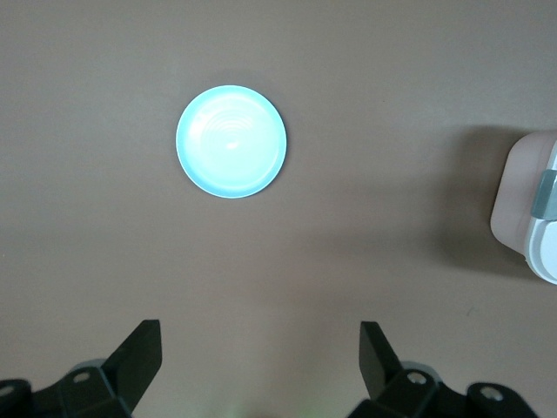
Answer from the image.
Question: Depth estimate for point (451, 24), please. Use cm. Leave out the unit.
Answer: 53.4

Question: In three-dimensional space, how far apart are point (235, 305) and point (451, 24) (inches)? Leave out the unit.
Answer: 23.7

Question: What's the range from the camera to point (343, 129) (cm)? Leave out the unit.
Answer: 56.9

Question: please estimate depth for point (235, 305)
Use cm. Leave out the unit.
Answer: 63.5

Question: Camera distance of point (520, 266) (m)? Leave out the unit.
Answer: 0.607

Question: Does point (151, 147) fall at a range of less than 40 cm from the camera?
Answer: No

